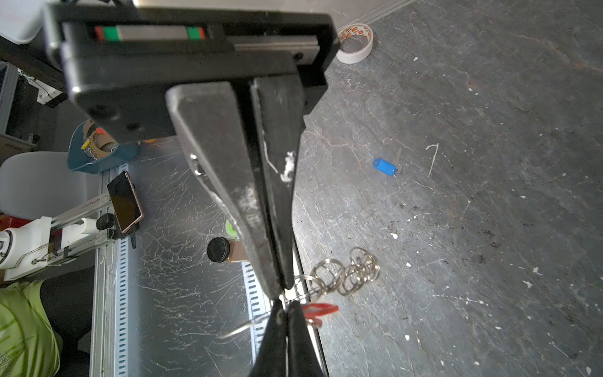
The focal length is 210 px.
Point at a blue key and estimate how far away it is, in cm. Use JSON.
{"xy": [385, 167], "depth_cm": 44.0}
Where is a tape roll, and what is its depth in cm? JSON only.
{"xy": [355, 43], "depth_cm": 53.4}
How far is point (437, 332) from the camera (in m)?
0.354
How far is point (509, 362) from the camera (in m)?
0.321
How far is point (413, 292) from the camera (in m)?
0.377
